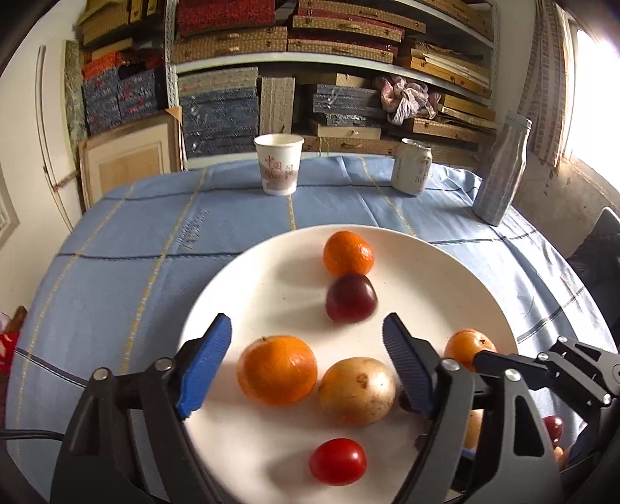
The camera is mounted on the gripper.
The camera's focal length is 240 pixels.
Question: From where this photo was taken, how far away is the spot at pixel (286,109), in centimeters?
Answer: 103.3 cm

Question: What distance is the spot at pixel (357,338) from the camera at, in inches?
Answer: 7.0 in

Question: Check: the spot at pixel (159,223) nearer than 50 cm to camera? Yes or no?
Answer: Yes

